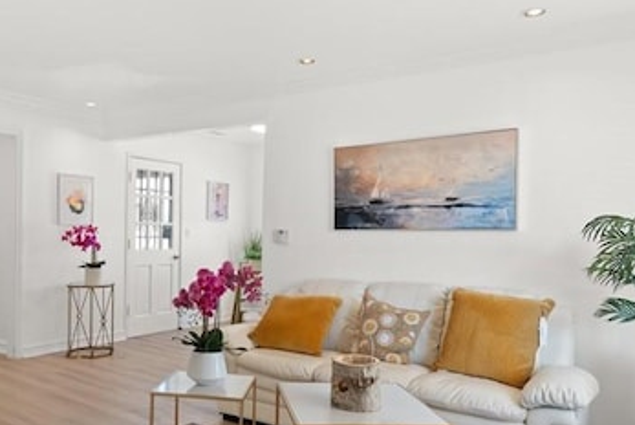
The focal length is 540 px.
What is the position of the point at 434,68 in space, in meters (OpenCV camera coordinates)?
(0.77, -0.98, 3.92)

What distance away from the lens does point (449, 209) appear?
12.5 ft

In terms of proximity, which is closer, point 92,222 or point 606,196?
point 606,196

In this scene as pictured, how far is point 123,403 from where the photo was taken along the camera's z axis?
3.63m

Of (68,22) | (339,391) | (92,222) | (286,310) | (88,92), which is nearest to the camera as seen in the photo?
(339,391)

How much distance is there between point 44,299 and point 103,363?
3.06 feet

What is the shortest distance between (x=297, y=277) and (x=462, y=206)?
54.4 inches

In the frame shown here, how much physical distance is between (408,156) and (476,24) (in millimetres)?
995

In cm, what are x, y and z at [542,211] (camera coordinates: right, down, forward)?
(134, 0, 356)

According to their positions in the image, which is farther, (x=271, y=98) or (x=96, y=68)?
(x=271, y=98)

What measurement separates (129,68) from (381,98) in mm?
1885

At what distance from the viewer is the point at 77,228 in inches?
199

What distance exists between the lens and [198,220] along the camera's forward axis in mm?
6875

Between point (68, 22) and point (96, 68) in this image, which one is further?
point (96, 68)

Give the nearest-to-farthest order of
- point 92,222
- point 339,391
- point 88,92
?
point 339,391 → point 88,92 → point 92,222

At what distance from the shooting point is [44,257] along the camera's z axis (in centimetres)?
495

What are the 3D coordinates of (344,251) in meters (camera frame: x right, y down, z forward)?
(0.18, 0.31, 4.18)

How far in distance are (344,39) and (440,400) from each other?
216 centimetres

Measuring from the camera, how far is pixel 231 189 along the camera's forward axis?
7402 millimetres

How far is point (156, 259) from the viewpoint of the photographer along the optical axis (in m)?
6.28

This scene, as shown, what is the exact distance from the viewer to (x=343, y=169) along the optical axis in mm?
4214

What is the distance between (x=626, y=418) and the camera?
10.8ft

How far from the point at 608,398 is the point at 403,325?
1178 mm
